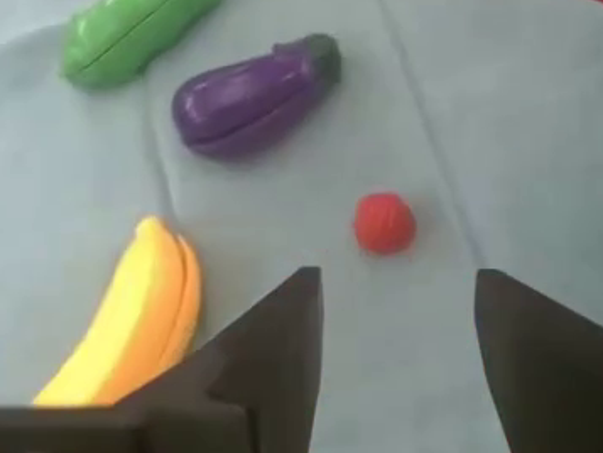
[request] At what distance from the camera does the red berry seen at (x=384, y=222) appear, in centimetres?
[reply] 19.7 centimetres
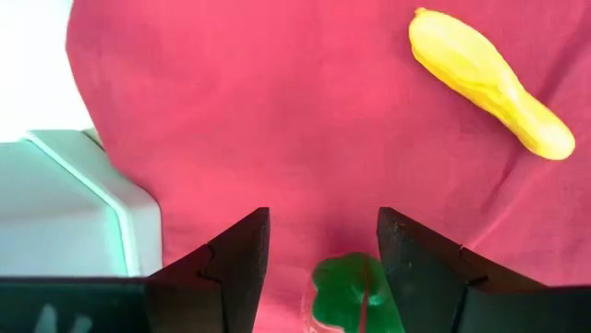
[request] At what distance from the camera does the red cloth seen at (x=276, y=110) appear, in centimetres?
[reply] 11.9 centimetres
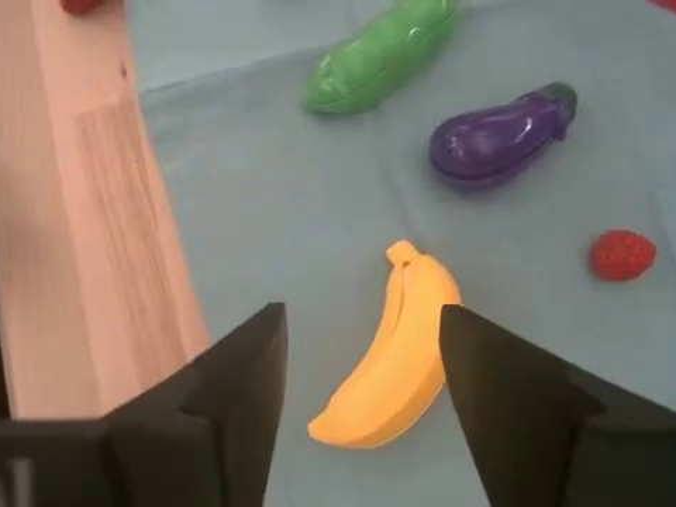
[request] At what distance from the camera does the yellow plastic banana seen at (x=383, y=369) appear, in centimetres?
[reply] 18.5 centimetres
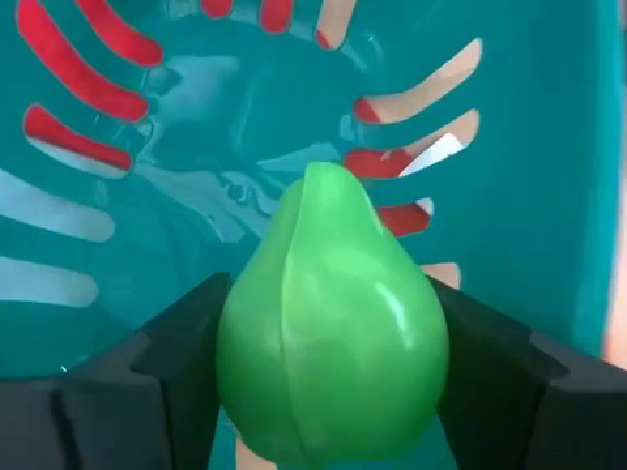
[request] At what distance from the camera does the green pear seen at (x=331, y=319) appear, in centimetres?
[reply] 7.0 centimetres
